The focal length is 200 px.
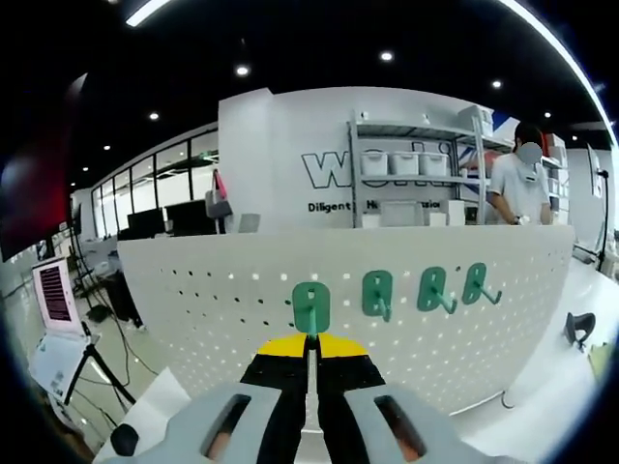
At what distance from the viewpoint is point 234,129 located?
7.143 ft

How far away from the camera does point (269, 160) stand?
2.234 metres

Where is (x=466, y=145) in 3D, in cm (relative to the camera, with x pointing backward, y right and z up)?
(-203.2, 215.5, 131.5)

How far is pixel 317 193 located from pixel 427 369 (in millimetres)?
2432

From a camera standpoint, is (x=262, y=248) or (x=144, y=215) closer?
(x=262, y=248)

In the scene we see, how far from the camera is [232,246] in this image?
0.550 ft

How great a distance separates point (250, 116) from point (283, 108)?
47.5cm

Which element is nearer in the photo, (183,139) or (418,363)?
(418,363)

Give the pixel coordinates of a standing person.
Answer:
(523, 184)

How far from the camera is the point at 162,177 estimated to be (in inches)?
126.15

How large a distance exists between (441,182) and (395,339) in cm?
278.2

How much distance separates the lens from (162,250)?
182mm

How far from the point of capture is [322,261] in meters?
0.161

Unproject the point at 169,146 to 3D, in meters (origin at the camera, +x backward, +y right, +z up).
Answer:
(-3.029, -2.840, 1.851)

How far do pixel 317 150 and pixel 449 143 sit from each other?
71.95 inches

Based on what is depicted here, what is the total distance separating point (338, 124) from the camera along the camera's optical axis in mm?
2272

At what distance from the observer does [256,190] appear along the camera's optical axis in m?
2.322

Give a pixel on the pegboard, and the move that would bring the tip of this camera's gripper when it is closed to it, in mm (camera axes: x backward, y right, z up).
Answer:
[242, 318], offset (-60, -82, -25)

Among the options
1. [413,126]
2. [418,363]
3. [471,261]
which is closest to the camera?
[471,261]
